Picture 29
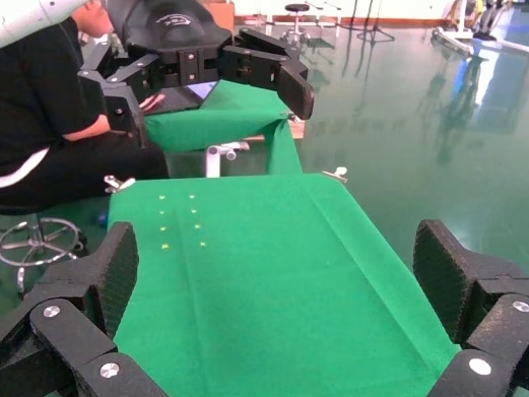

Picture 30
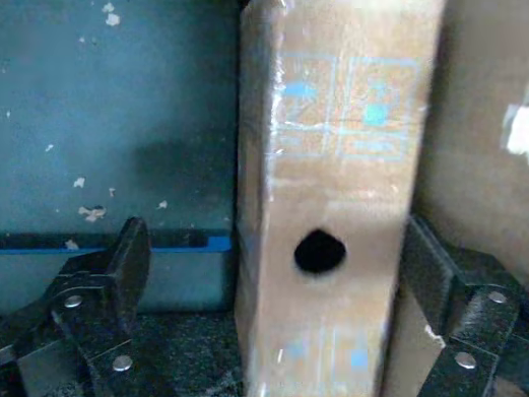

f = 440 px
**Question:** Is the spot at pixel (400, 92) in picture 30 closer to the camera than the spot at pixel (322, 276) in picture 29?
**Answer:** Yes

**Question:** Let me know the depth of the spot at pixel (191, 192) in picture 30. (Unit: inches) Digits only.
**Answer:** 9.5

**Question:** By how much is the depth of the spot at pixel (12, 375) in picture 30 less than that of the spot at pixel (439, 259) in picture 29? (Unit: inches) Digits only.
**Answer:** 1.6

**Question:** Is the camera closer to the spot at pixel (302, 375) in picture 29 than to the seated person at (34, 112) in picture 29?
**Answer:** Yes

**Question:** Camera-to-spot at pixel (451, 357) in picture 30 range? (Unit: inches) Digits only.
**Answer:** 3.5

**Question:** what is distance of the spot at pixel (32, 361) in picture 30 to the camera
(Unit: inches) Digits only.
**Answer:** 3.7

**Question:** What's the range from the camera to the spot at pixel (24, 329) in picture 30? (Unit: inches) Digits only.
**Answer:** 3.8

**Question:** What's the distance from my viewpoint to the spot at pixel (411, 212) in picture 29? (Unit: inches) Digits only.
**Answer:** 75.6

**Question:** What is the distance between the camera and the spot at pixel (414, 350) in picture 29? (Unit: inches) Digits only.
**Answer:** 26.1

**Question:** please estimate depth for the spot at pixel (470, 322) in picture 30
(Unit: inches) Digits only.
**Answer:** 3.9

